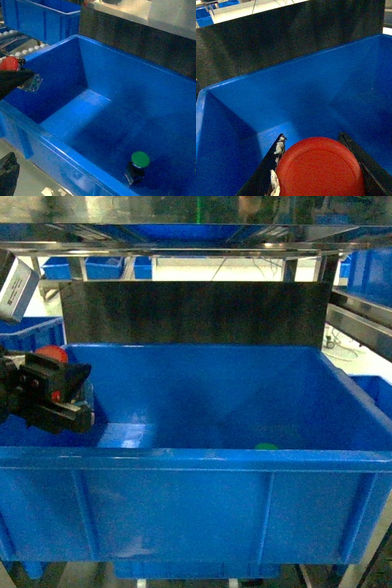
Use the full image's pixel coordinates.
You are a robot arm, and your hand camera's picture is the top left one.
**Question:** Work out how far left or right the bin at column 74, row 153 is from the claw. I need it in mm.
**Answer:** 33 millimetres to the left

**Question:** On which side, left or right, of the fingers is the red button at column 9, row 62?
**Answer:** left

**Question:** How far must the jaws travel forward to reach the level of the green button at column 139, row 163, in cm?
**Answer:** 24.7 centimetres

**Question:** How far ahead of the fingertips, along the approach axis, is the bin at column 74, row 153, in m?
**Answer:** 0.177 metres

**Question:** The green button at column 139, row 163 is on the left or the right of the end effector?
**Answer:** right

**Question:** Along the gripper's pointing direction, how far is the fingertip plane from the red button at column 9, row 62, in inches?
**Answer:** 10.5 inches

